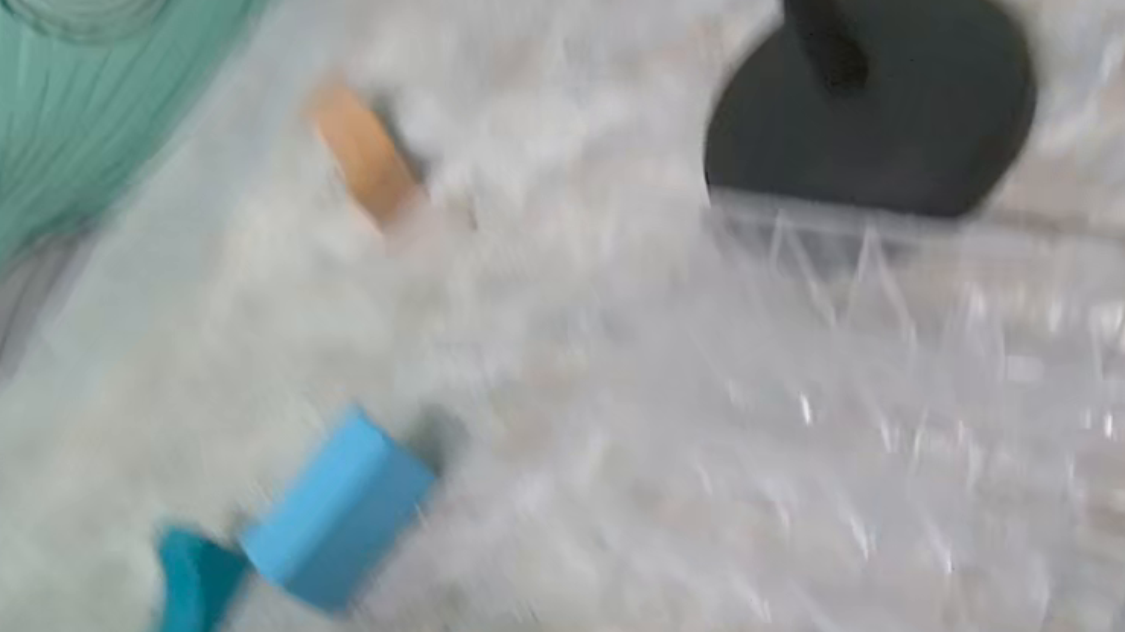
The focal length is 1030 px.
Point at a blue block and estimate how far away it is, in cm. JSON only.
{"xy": [356, 492], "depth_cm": 32.1}
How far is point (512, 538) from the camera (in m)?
0.318
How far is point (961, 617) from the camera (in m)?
0.252
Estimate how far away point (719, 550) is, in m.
0.286
